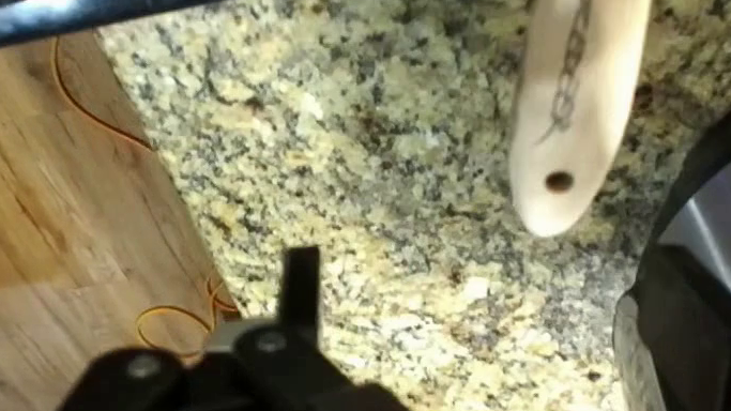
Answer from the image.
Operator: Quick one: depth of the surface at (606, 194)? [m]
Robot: Its depth is about 0.36 metres.
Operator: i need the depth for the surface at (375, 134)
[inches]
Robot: I'd estimate 14 inches.
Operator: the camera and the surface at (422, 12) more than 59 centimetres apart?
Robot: No
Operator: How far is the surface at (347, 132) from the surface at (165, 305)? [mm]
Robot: Somewhere around 1577 millimetres.
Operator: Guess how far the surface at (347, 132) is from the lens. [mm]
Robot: The camera is 344 millimetres from the surface at (347, 132).
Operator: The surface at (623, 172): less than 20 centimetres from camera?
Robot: No
